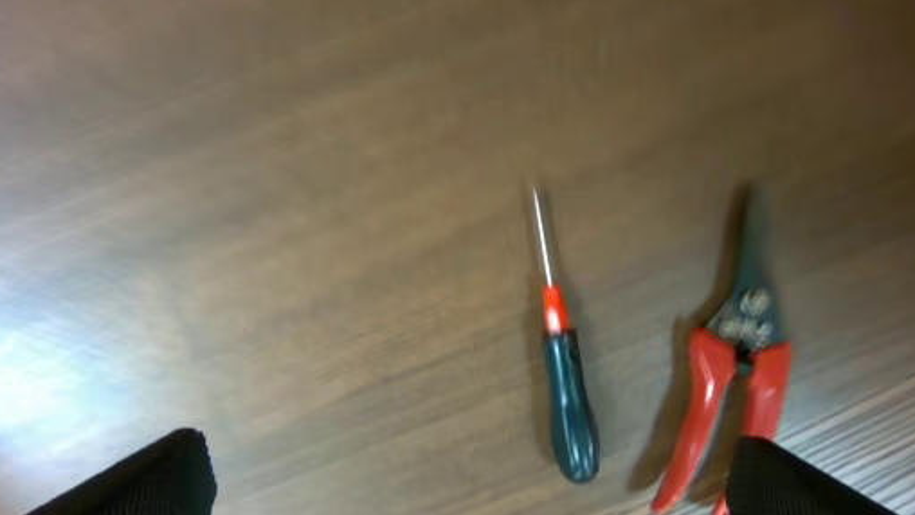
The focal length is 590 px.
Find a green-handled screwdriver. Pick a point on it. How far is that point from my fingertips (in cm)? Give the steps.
Where the fingertips would meet: at (467, 460), depth ~ 9.5 cm
Green-handled screwdriver: at (571, 416), depth ~ 29.0 cm
Ahead = object depth - fingertip depth = 29.0 - 9.5 = 19.5 cm
Right of the fingertips ~ 5.2 cm
Down from the fingertips ~ 5.0 cm
Straight-line distance = sqrt(ahead**2 + right**2 + down**2) = sqrt(19.5**2 + 5.2**2 + 5.0**2) = 20.8 cm
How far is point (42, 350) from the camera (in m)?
0.289
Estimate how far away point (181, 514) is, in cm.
8.5
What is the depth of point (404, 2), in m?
0.295
